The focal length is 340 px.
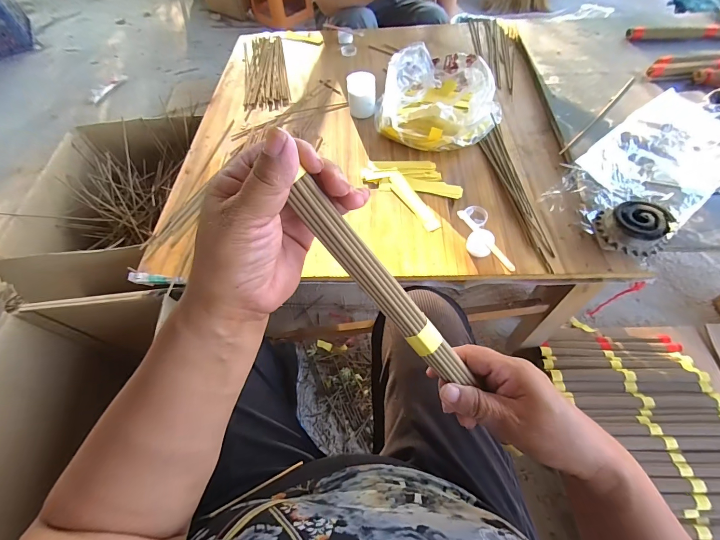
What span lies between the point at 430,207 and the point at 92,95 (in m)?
1.752

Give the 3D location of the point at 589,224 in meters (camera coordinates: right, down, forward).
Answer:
(0.340, -0.067, 0.497)

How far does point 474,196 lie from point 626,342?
57.2cm

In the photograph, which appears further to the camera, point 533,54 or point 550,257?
point 533,54

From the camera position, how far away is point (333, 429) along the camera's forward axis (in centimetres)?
77.9

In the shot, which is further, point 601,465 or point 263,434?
point 263,434

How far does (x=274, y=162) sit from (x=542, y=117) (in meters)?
0.676

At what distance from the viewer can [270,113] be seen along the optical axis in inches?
27.84

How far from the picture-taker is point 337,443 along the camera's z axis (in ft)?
2.507

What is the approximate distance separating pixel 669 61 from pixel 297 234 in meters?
0.896

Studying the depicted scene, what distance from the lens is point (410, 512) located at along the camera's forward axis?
23.2 cm

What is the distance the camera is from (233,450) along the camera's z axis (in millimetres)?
387

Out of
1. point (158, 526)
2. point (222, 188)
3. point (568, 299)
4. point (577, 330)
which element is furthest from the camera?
point (577, 330)

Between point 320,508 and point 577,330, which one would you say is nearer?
point 320,508

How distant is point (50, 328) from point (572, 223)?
0.883 meters

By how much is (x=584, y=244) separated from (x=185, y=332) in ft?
1.769

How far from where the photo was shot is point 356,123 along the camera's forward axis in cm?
68.6

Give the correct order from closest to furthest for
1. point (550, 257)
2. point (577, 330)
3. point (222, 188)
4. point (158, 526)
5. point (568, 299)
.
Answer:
point (222, 188) → point (158, 526) → point (550, 257) → point (568, 299) → point (577, 330)

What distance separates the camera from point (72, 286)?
2.067 feet

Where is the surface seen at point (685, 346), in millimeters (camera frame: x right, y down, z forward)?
(777, 184, 803)

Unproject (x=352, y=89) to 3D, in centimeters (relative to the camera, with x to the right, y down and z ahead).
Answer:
(-1.4, -35.5, 66.1)

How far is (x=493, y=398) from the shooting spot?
24.5 centimetres

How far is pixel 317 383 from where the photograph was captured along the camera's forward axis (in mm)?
835
